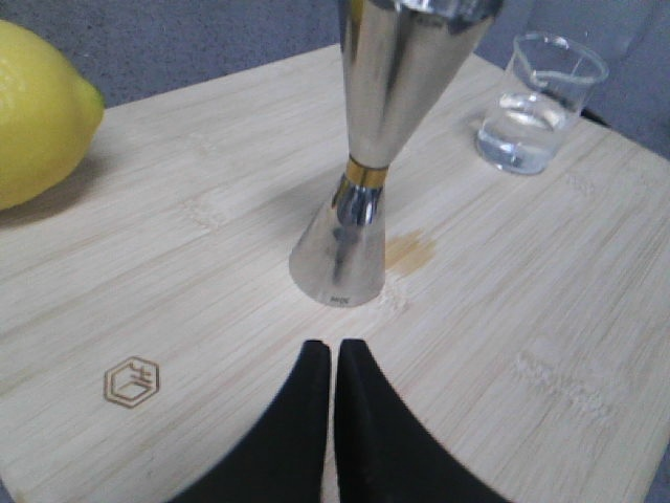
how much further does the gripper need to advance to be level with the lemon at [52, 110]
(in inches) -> Something like 3.4 in.
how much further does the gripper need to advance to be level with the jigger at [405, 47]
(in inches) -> Something like 1.7 in.
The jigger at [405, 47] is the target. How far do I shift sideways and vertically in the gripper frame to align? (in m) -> Shift 0.019 m to the right and 0.069 m up.
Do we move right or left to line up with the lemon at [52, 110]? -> Left, no doubt.
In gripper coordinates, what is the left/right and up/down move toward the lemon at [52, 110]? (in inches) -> The alignment correction needed for the lemon at [52, 110] in gripper coordinates is 3.7 in to the left and 1.9 in up.
